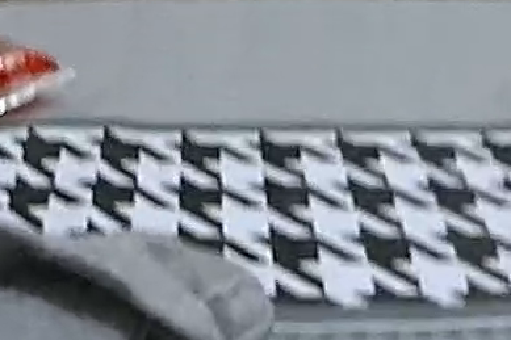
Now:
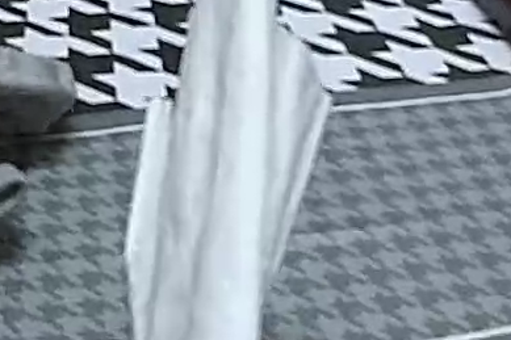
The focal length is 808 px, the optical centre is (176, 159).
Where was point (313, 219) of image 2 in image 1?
out of view
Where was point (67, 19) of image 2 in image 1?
[178, 189]
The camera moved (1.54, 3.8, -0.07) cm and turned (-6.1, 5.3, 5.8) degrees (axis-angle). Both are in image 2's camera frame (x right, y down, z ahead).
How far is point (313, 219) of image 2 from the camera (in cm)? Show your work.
Match in image 1: out of view, so can't triangulate
Depth by eye ≈ 23.9 cm
